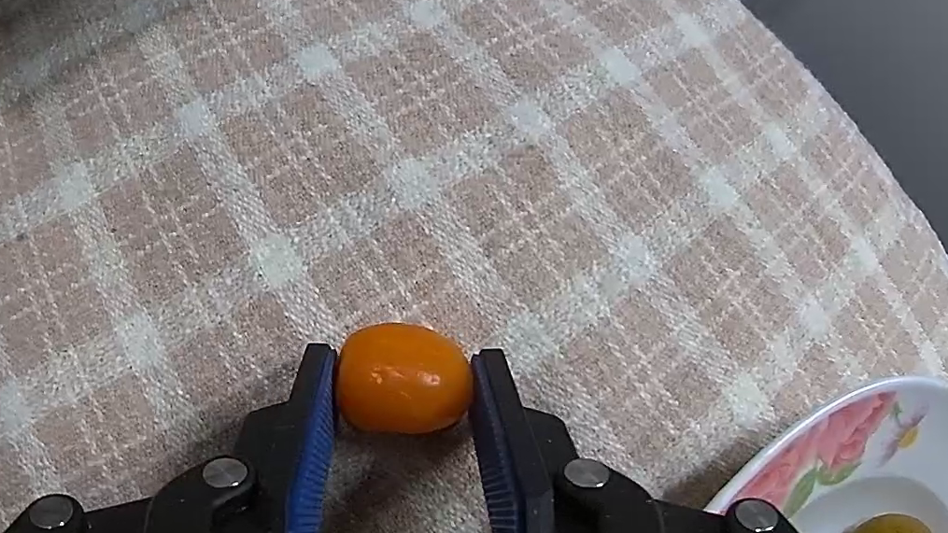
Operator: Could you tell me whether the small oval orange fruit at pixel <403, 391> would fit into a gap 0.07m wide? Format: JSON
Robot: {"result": true}
